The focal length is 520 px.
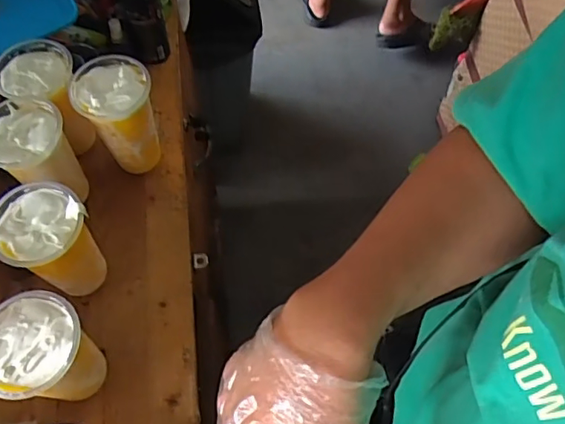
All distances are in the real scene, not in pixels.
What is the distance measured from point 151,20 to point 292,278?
912 millimetres

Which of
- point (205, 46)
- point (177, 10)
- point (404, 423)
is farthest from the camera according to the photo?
point (205, 46)

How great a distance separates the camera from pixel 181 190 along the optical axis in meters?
0.69

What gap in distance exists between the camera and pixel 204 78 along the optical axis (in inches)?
53.02

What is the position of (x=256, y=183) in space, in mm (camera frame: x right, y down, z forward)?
(-88, -97, 1725)

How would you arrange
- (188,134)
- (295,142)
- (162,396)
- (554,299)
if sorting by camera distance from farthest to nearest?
1. (295,142)
2. (188,134)
3. (162,396)
4. (554,299)

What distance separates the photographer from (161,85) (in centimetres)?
76.9

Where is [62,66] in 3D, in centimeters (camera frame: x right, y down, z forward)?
(-26.2, -17.3, 60.6)

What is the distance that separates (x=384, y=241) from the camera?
1.043ft

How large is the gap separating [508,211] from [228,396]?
21.5 centimetres

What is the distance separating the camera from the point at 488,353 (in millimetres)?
296

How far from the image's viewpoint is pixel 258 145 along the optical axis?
1.71m

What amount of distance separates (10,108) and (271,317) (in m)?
0.43

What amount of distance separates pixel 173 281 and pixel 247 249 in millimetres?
822

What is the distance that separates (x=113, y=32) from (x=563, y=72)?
62.1 centimetres

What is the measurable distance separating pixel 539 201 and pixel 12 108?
0.53m

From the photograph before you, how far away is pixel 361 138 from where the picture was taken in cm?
175.3

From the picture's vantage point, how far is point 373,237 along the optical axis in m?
0.33

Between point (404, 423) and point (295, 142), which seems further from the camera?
point (295, 142)

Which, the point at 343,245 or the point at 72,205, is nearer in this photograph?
the point at 72,205

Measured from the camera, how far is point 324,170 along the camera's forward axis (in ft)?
5.75

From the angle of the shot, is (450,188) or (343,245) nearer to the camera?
(450,188)

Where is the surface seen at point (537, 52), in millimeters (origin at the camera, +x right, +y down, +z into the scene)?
(150, -95, 314)
